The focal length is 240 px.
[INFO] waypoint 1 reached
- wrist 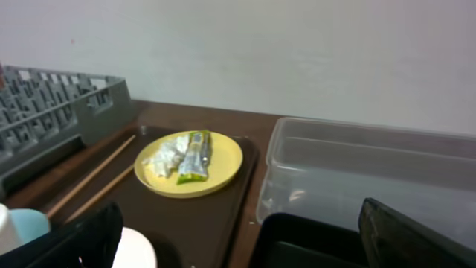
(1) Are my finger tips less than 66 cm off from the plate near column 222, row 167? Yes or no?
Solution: Yes.
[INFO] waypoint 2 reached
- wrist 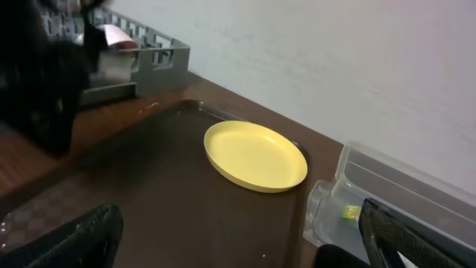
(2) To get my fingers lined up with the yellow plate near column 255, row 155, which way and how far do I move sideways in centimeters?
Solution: About 3.3 cm to the right.
